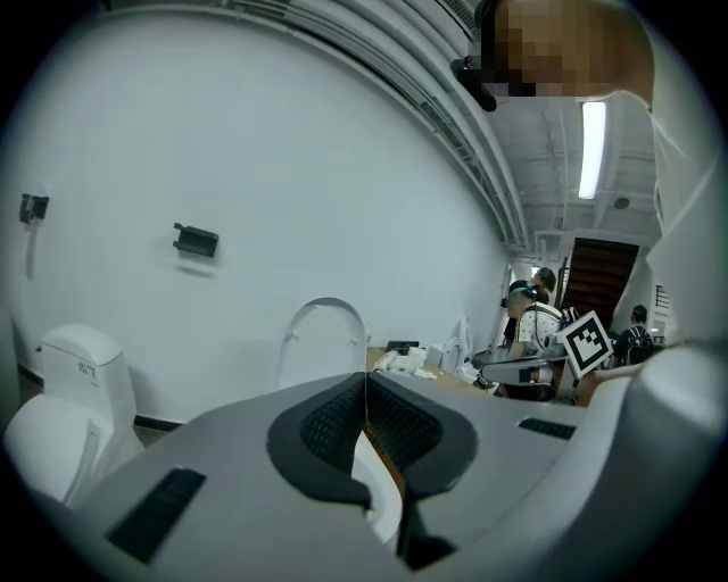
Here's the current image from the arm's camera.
Input: How far is pixel (209, 326) from me, looking through this camera, in mm? Reply in plain English.
Output: In camera coordinates, pixel (209, 326) has a depth of 608 mm.
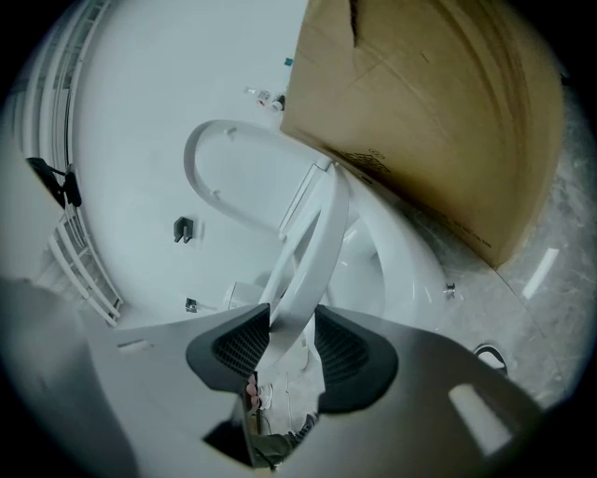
Input: How far is pixel (343, 257) from me, looking through this camera, in mm? Reply in plain English.
Output: In camera coordinates, pixel (343, 257) has a depth of 523 mm.
